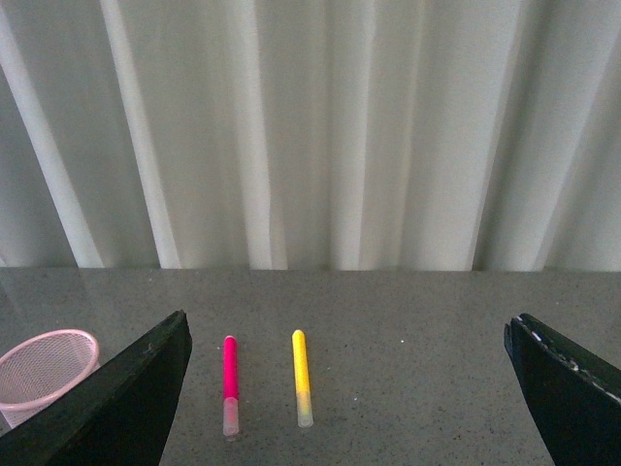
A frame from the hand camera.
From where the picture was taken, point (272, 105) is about 0.52 m away.
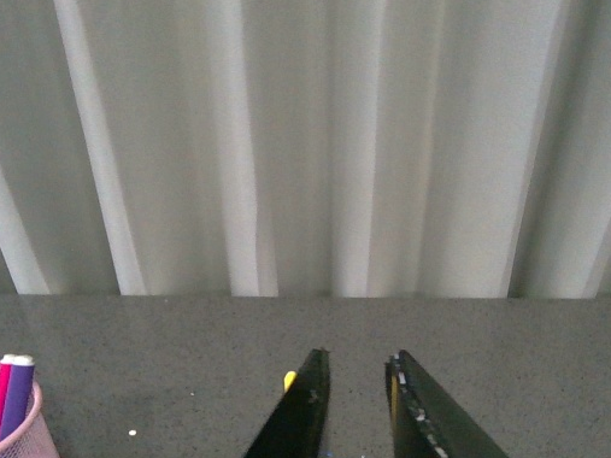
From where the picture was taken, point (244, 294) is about 0.67 m away.
